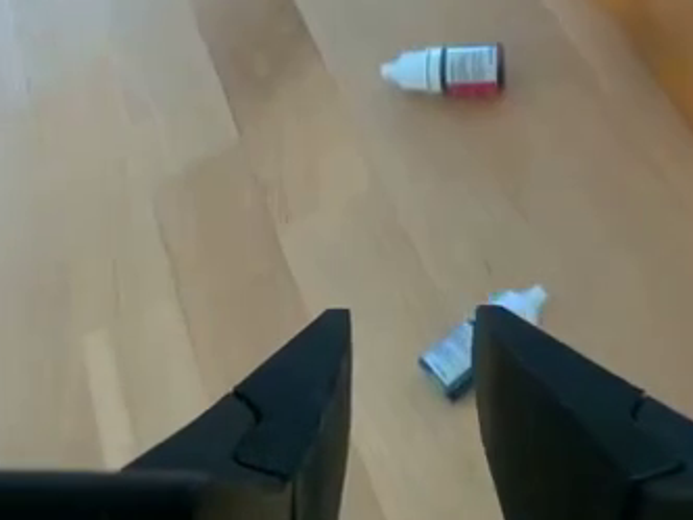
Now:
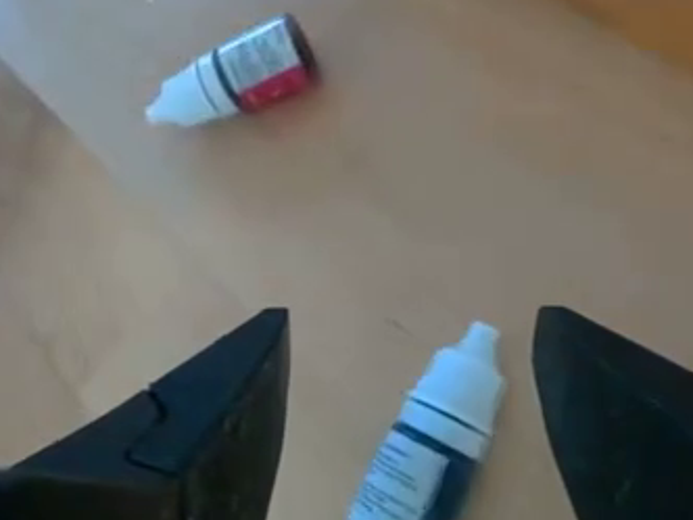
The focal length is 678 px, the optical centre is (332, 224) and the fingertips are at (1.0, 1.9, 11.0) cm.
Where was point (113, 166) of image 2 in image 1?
[345, 92]
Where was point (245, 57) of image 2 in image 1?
[463, 63]
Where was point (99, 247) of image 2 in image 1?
[318, 142]
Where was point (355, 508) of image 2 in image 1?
[431, 353]
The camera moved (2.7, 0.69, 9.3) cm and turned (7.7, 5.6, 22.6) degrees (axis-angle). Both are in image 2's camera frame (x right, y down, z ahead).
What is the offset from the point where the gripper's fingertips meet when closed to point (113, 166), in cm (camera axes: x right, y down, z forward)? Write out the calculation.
In image 1: (345, 92)
Lens distortion: small
With the camera's turn undone = (345, 92) rotated by (-7.7, -5.6, -22.6) degrees = (247, 200)
Shift in x = 247 - 113 = 134 px
Pixels from centre = 247 - 332 = -85 px
Depth = (focal length * move right - pixels from centre * move ahead) / shift = (678 * 2.7 - (-85) * 9.3) / 134 = (1830.6 - (-790.5)) / 134 = 2621.1 / 134 = 19.6 cm
Right of the camera = (x - centre x) * depth / focal length = (113 - 332) * 19.6 / 678 = -6.3 cm
Down from the camera = (y - centre y) * depth / focal length = (166 - 224) * 19.6 / 678 = -1.7 cm
Offset = (right, down, depth) - fingertips = (-6.3, -1.7, 19.6) - (1.0, 1.9, 11.0) = (-7.3, -3.6, 8.6) cm
Between the fingers? no
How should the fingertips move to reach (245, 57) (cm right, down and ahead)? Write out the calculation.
In image 1: (463, 63)
Lens distortion: small
With the camera's turn undone = (463, 63) rotated by (-7.7, -5.6, -22.6) degrees = (343, 132)
Shift in x = 343 - 245 = 98 px
Pixels from centre = 343 - 332 = 11 px
Depth = (focal length * move right - pixels from centre * move ahead) / shift = (678 * 2.7 - 11 * 9.3) / 98 = (1830.6 - 102.3) / 98 = 1728.3 / 98 = 17.6 cm
Right of the camera = (x - centre x) * depth / focal length = (245 - 332) * 17.6 / 678 = -2.3 cm
Down from the camera = (y - centre y) * depth / focal length = (57 - 224) * 17.6 / 678 = -4.3 cm
Offset = (right, down, depth) - fingertips = (-2.3, -4.3, 17.6) - (1.0, 1.9, 11.0) = (-3.3, -6.2, 6.6) cm
Between the fingers? no
